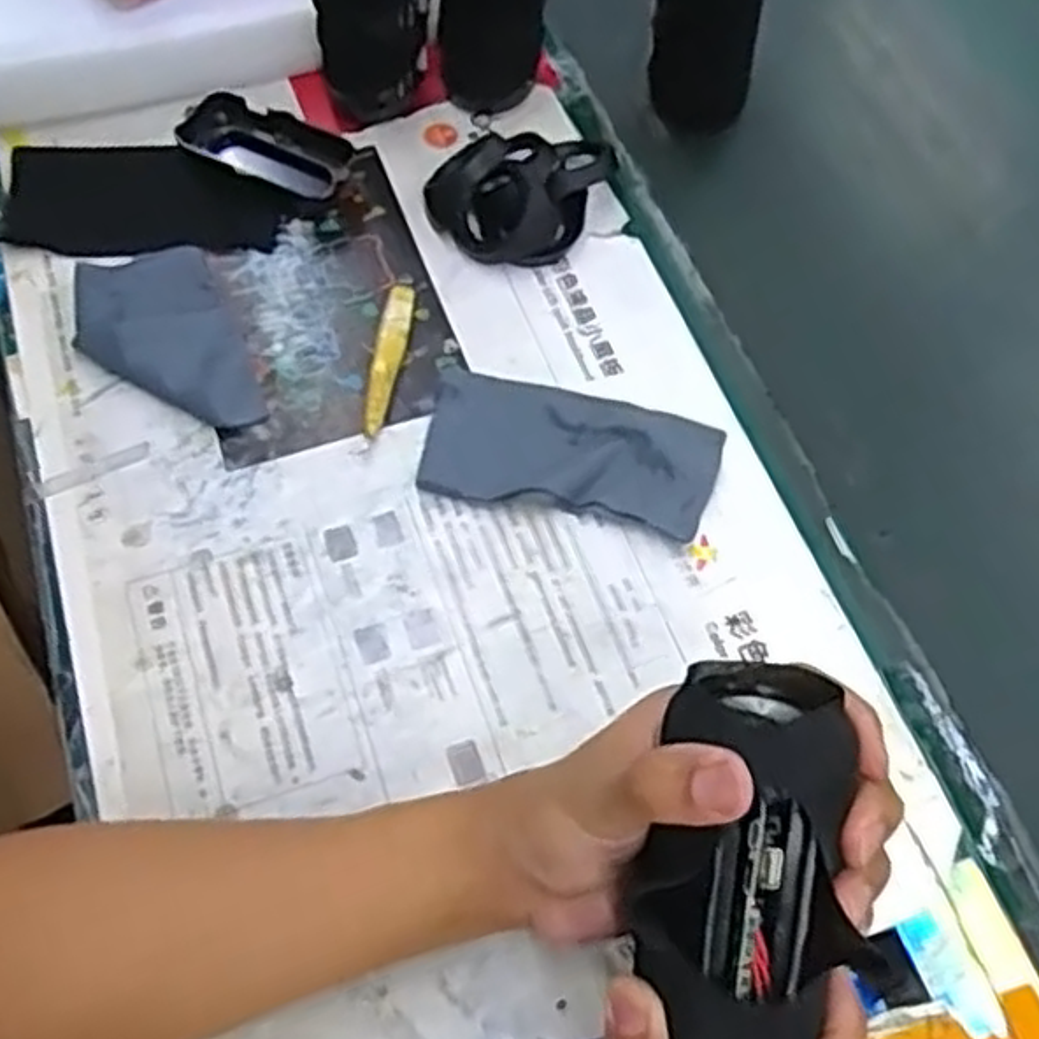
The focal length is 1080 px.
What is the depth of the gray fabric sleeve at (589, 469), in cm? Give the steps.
Opposite edges: (428, 428), (716, 487)
Physical size across the view ≈ 15.8 cm
Size in pixels = √((716 − 428)² + (487 − 428)²) = 294 px
Distance from the camera = focal length × physical size ÷ size in pixels = 1080 × 15.8 ÷ 294 = 58.0 cm
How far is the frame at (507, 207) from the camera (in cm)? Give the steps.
Opposite edges: (428, 179), (608, 179)
Physical size across the view ≈ 10.7 cm
Size in pixels = 608 − 428 = 180 px
Distance from the camera = focal length × physical size ÷ size in pixels = 1080 × 10.7 ÷ 180 = 64.2 cm
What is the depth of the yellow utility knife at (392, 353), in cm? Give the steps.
Opposite edges: (404, 283), (370, 440)
Physical size across the view ≈ 9.0 cm
Size in pixels = √((404 − 370)² + (440 − 283)²) = 161 px
Distance from the camera = focal length × physical size ÷ size in pixels = 1080 × 9.0 ÷ 161 = 60.4 cm
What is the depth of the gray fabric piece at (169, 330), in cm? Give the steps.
Opposite edges: (74, 340), (247, 340)
Physical size across the view ≈ 9.8 cm
Size in pixels = 247 − 74 = 173 px
Distance from the camera = focal length × physical size ÷ size in pixels = 1080 × 9.8 ÷ 173 = 61.2 cm
